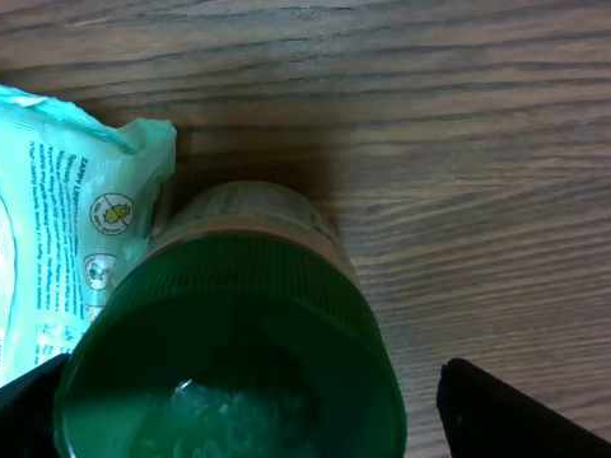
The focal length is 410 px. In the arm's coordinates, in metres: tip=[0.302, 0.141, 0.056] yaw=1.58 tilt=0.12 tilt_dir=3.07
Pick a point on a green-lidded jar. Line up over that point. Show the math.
Green-lidded jar: pixel (231, 363)
Spot straight below the gripper: (264, 378)
Offset right in the picture: about -0.006 m
Offset up in the picture: about 0.019 m
Picture right, in the arm's axes = (cos(yaw), sin(yaw)) = (cos(1.58), sin(1.58)) = (-0.009, 1.000)
Picture up, in the arm's axes = (-sin(yaw), cos(yaw)) = (-1.000, -0.009)
Move = offset right * picture right + offset up * picture up = -0.006 * (-0.009, 1.000) + 0.019 * (-1.000, -0.009) = (-0.019, -0.006) m
Target = tip + move = (0.302, 0.141) + (-0.019, -0.006) = (0.283, 0.135) m
Distance to move = sqrt((-0.019)^2 + (-0.006)^2) = 0.01992 m
Already lined up (within 0.02 m)? 0.01992 < 0.02, so yes
